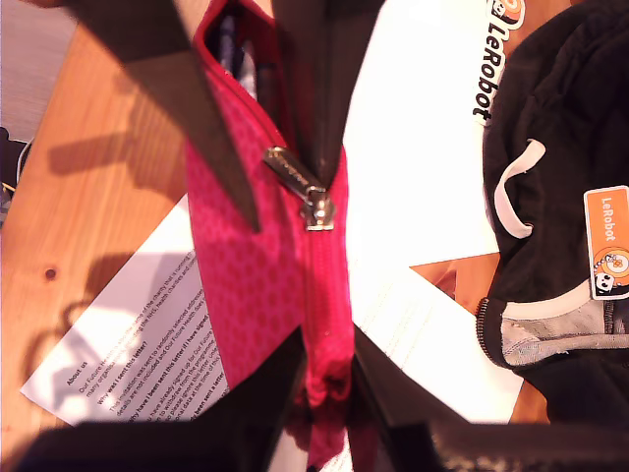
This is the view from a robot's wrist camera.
- point 28,63 depth estimate: 38.8 inches
- the slider located at 317,210 vs point 465,232 farther: point 465,232
- estimated 3D distance, point 8,327 to the zipper located at 319,294: 9.4 inches
- the zipper located at 319,294 distance from lens: 4.3 inches
- camera-nearest of point 276,73 and point 359,125: point 276,73
